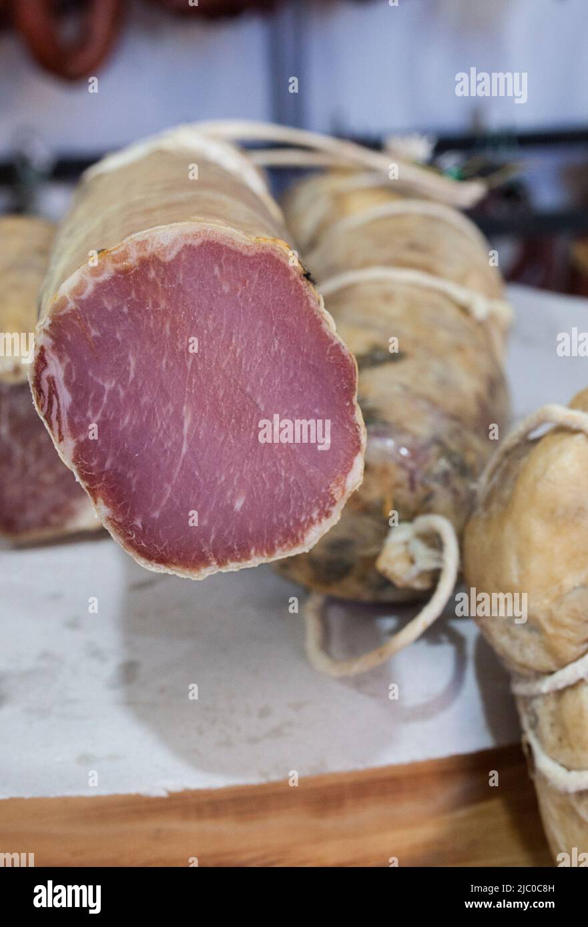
What depth would a depth sensor at the camera report for the white twine @ 413,625?
36.0 centimetres

Determine the physical width of the cured meat loin @ 195,363.
6.6 centimetres

How far does the camera sit from the cured meat loin @ 195,363?
31.0 centimetres

